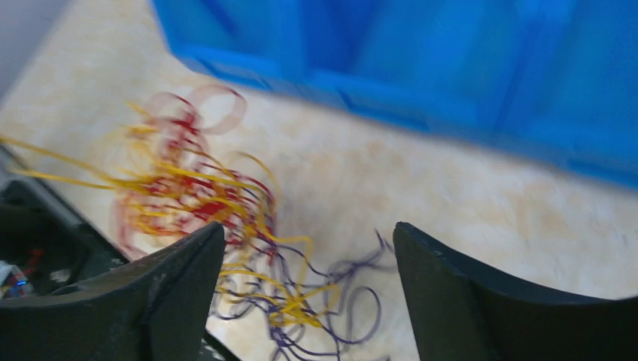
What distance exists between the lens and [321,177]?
0.948 feet

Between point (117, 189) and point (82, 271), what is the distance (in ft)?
0.31

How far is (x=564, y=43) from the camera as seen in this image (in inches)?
9.81

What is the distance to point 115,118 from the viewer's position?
0.41 m

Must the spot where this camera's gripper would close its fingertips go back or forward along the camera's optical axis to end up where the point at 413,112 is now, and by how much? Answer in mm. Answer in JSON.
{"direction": "forward", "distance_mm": 78}

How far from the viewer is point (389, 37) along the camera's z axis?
0.30 m

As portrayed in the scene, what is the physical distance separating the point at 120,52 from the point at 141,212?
0.826 ft

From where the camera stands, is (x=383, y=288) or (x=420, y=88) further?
(x=420, y=88)

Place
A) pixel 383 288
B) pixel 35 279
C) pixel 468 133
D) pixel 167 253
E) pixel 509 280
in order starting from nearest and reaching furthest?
1. pixel 509 280
2. pixel 167 253
3. pixel 468 133
4. pixel 383 288
5. pixel 35 279

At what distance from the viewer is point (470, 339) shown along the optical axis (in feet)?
0.26

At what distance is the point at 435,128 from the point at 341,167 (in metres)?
0.09

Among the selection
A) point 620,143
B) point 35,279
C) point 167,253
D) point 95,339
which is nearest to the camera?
point 95,339

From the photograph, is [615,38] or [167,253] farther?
[615,38]

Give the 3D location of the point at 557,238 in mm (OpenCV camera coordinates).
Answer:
(160, 37, 216)

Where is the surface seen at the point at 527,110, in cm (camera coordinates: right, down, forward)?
(12.2, -4.2, 18.8)

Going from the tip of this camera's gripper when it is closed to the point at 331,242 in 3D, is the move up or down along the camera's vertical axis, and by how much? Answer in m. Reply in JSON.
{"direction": "down", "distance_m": 0.029}

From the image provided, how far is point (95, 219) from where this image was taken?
0.37 m

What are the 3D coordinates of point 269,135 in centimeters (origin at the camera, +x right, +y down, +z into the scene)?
(-4.9, -4.6, 32.1)

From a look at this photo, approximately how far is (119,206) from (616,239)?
44.4 cm

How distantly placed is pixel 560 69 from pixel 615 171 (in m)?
0.10

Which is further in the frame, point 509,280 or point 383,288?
point 383,288

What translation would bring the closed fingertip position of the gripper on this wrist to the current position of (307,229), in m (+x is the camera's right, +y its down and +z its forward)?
(-0.006, 0.019, 0.130)

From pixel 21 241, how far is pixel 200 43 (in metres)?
0.30

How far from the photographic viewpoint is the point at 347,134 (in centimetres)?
29.3

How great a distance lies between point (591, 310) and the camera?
0.147 ft

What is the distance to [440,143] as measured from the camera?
26.2 centimetres

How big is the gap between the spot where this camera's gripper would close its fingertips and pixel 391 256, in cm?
12.2
